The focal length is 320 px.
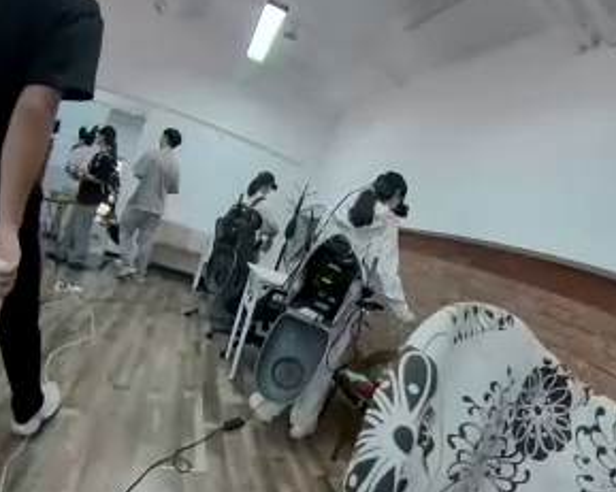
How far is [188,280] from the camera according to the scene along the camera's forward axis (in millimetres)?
4402

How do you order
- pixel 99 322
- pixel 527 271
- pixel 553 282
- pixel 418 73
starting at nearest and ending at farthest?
1. pixel 553 282
2. pixel 527 271
3. pixel 99 322
4. pixel 418 73

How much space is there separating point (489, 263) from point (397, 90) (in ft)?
8.131

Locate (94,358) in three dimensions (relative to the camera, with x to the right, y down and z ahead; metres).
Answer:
(-1.281, 0.567, 1.694)

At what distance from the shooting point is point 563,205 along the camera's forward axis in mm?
1283

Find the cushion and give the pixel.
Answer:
(533, 461)

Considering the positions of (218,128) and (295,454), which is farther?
(218,128)

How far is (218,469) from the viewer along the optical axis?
44.42 inches

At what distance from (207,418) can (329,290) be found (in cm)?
92.2

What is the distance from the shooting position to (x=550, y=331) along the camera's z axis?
3.904 ft

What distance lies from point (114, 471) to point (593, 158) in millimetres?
2419

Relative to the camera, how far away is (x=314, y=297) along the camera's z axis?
165.1 centimetres

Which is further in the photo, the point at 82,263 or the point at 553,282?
the point at 82,263

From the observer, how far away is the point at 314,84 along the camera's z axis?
4456 mm

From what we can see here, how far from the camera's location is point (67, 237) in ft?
10.807

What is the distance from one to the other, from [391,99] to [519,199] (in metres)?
2.376

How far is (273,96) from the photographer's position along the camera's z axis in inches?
181.66

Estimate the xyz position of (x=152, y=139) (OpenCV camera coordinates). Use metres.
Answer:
(-1.999, -1.464, 4.301)
